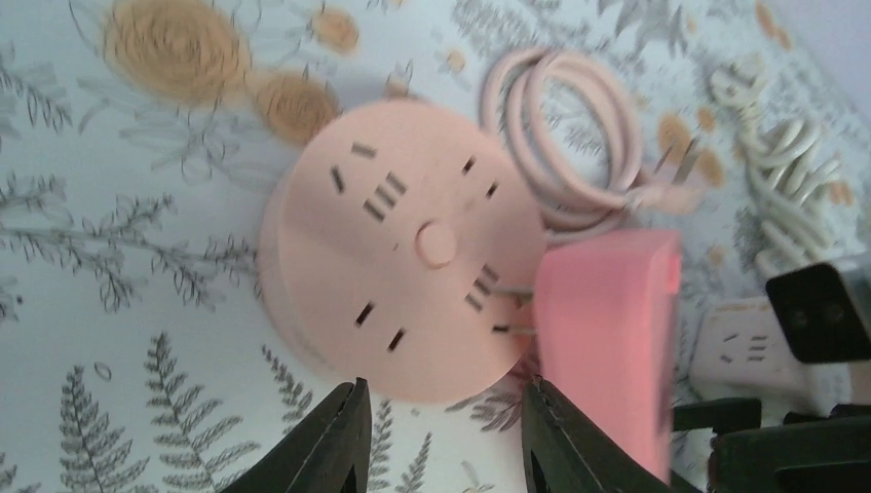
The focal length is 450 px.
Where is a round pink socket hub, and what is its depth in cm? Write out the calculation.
Location: (404, 228)
Edges: (378, 391), (426, 104)
Size in the image = sqrt((426 - 378)^2 + (391 - 104)^2) = 291 px
Physical size ≈ 9.4 cm
Depth = focal length * physical size / size in the image = 450 * 9.4 / 291 = 14.5 cm
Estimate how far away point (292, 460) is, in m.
0.061
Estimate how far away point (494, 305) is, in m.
0.154
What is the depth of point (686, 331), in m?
0.263
